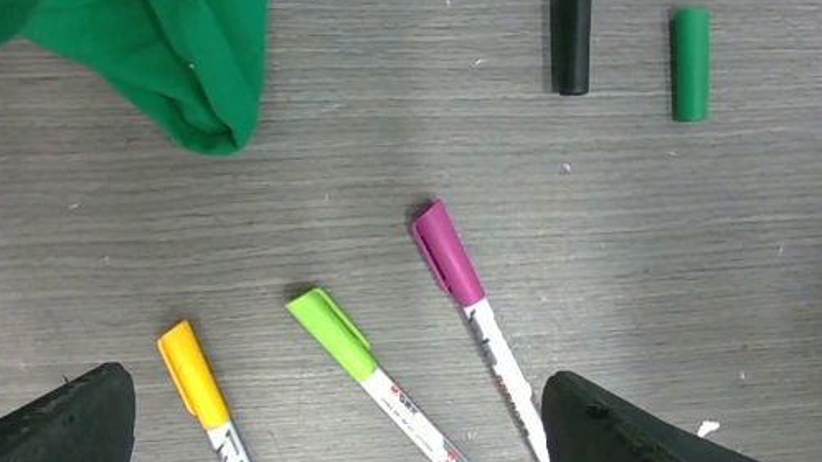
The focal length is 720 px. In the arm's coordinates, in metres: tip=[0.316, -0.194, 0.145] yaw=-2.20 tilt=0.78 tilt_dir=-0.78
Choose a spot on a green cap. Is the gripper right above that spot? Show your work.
Green cap: at (311, 307)
Going straight down, the gripper lands at: (292, 315)
Error right in the picture ≈ 0.007 m
Error up in the picture ≈ 0.003 m
Picture right, in the arm's axes = (cos(yaw), sin(yaw)) = (cos(-2.20), sin(-2.20)) = (-0.589, -0.808)
Picture up, in the arm's axes = (-sin(yaw), cos(yaw)) = (0.808, -0.589)
Move = error right × picture right + error up × picture up = 0.007 × (-0.589, -0.808) + 0.003 × (0.808, -0.589) = (-0.002, -0.007) m
New position = tip + move = (0.316, -0.194) + (-0.002, -0.007) = (0.314, -0.201) m
Length of the move = √((-0.002)² + (-0.007)²) = 0.007 m
Lined up (within 0.02 m)? 0.007 < 0.02, so yes
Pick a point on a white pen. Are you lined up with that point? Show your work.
White pen: at (433, 230)
Going straight down, the gripper lands at: (292, 315)
Error right in the picture ≈ 0.052 m
Error up in the picture ≈ 0.032 m
Picture right, in the arm's axes = (cos(yaw), sin(yaw)) = (cos(-2.20), sin(-2.20)) = (-0.589, -0.808)
Picture up, in the arm's axes = (-sin(yaw), cos(yaw)) = (0.808, -0.589)
Move = error right × picture right + error up × picture up = 0.052 × (-0.589, -0.808) + 0.032 × (0.808, -0.589) = (-0.005, -0.061) m
New position = tip + move = (0.316, -0.194) + (-0.005, -0.061) = (0.311, -0.255) m
Length of the move = √((-0.005)² + (-0.061)²) = 0.061 m
Lined up (within 0.02 m)? 0.061 ≥ 0.02, so no
